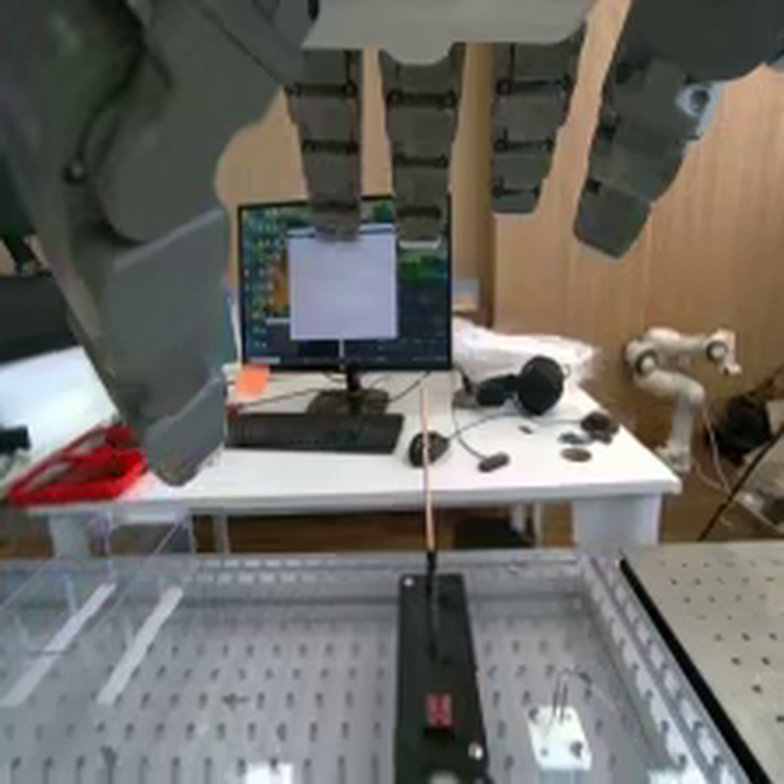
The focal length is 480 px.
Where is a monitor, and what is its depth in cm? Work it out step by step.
Location: (309, 299)
Opposite edges: (243, 285), (449, 285)
Size in the image = 449 − 243 = 206 px
Physical size ≈ 52.7 cm
Distance = focal length × physical size / size in the image = 480 × 52.7 / 206 = 122.8 cm
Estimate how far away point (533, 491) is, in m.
0.858
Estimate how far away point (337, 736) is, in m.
0.369
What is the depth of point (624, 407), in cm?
279.1
